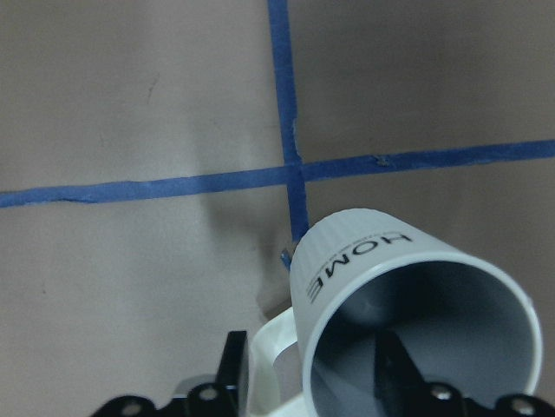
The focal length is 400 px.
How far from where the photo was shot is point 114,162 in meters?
0.211

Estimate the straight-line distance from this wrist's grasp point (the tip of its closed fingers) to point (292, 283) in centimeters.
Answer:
3.6

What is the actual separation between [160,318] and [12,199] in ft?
0.333

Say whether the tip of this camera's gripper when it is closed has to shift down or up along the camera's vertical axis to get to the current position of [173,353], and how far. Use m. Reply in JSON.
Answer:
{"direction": "down", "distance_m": 0.026}

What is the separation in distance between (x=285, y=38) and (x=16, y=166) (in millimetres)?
155

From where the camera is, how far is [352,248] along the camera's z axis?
6.10 inches

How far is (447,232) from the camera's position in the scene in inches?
8.86

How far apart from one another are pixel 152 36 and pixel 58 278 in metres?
0.140

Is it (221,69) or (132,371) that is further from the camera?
(132,371)

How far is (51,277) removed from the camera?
0.729ft

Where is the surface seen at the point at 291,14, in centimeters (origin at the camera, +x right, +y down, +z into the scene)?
(0.5, -9.6, 20.0)

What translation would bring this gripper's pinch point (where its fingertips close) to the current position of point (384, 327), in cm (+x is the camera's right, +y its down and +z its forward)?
(4.5, 0.8, 6.2)

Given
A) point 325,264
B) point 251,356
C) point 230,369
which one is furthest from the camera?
point 251,356

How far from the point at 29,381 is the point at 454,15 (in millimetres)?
311

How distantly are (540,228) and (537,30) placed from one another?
106 millimetres

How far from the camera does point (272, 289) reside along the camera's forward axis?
8.98 inches

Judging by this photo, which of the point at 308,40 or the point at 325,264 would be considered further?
the point at 308,40

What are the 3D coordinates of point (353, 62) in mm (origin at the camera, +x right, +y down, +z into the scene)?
(37, -74, 206)

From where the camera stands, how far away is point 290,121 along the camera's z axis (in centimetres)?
21.0

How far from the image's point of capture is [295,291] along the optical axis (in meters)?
0.176

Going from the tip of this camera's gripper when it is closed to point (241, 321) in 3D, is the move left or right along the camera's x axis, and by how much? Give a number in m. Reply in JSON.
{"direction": "left", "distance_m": 0.035}

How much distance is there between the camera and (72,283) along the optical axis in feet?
0.733

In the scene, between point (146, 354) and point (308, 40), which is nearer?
point (308, 40)

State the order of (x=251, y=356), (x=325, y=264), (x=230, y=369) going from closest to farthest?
(x=230, y=369)
(x=325, y=264)
(x=251, y=356)

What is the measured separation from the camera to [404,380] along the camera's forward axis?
12.1 centimetres

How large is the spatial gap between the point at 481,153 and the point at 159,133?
172 mm

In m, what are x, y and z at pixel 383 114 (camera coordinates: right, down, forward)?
(0.054, -0.049, 0.211)
